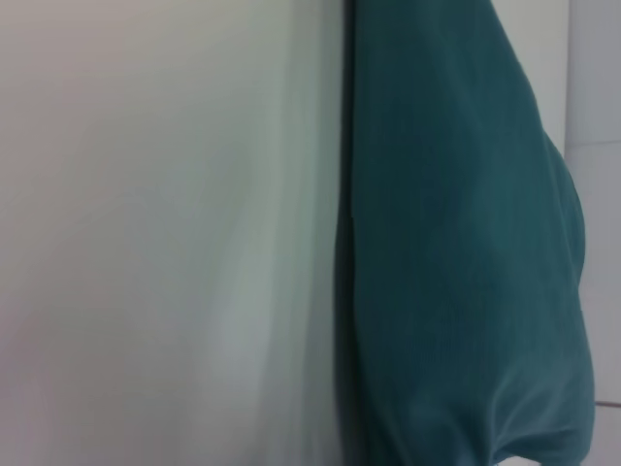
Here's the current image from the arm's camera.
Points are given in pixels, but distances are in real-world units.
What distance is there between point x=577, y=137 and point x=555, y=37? 15.9 cm
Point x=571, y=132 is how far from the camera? 87.7 cm
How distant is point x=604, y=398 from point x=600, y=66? 48.9 cm
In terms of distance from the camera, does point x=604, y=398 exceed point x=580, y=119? no
